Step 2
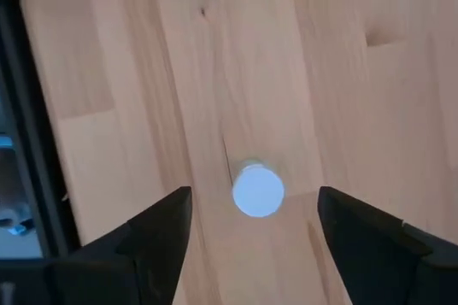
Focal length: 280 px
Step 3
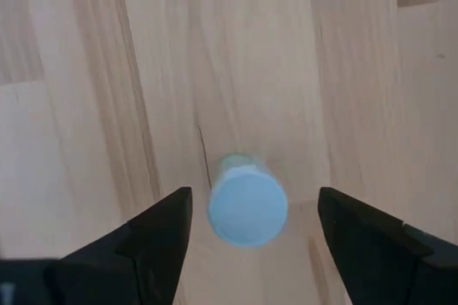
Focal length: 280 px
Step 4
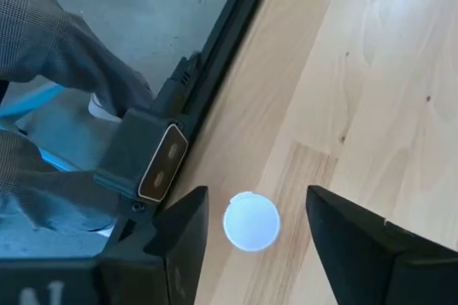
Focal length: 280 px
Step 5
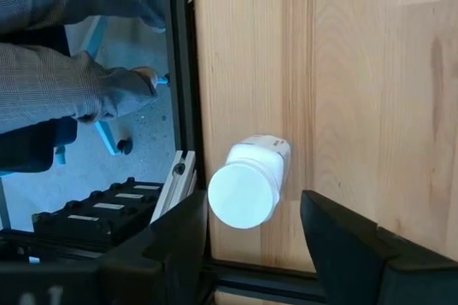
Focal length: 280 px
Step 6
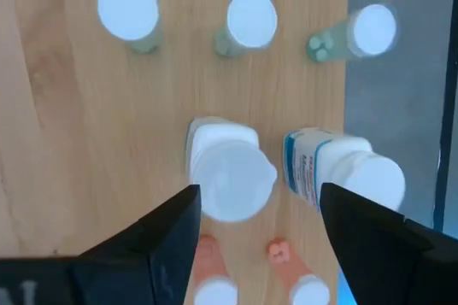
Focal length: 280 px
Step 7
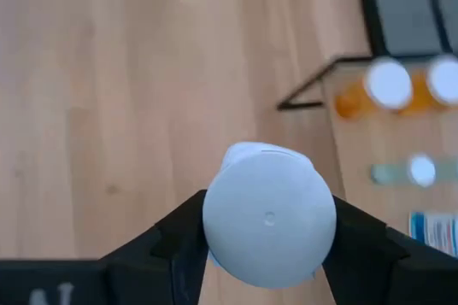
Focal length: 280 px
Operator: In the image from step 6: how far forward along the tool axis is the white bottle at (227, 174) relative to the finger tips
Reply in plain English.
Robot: The along-axis distance from the fingertips to the white bottle at (227, 174) works out to 0.014 meters.
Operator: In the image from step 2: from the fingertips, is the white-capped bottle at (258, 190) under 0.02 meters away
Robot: No.
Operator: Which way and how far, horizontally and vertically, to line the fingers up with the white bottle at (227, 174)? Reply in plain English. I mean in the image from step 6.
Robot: The end effector points straight at the white bottle at (227, 174) after shifting 0.013 meters left and 0.005 meters up.
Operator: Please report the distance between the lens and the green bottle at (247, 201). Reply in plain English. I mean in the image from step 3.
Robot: The z-distance from the camera to the green bottle at (247, 201) is 0.091 meters.
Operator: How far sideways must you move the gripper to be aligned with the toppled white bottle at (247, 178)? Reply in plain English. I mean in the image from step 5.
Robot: The side offset from the fingertips to the toppled white bottle at (247, 178) works out to 0.003 meters left.
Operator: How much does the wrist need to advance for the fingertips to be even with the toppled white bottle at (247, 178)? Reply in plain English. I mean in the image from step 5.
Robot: Looking down the gripper's axis, the fingertips are behind the toppled white bottle at (247, 178) by 0.043 meters.
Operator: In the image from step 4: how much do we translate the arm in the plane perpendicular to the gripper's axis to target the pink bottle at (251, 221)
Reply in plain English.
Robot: The alignment correction needed for the pink bottle at (251, 221) in the gripper's frame is 0.002 meters left and 0.020 meters down.
